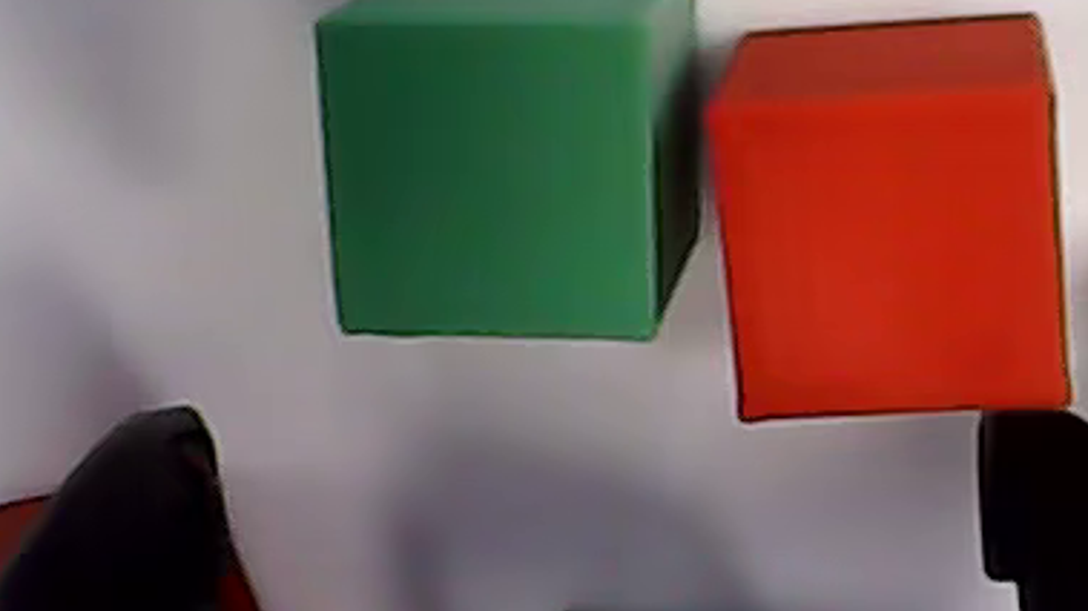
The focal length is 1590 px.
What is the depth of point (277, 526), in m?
0.12
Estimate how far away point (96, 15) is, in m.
0.12
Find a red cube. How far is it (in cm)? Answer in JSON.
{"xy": [882, 153], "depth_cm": 9.5}
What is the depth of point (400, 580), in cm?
12.4
